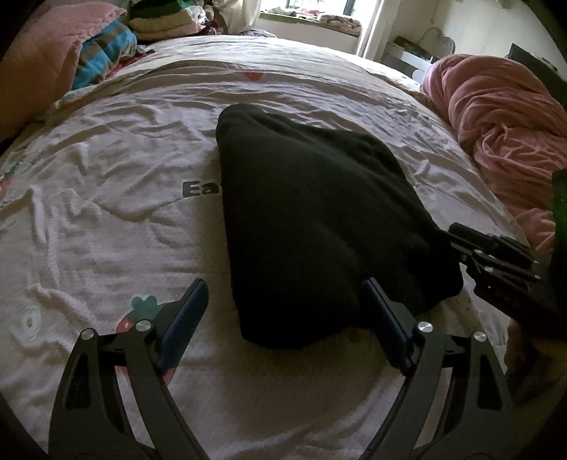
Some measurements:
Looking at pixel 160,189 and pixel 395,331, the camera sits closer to pixel 395,331.
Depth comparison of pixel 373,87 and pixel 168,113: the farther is pixel 373,87.
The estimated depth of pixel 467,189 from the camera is 12 inches.
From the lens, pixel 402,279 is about 5 inches away.
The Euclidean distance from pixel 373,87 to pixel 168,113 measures 26 inches.
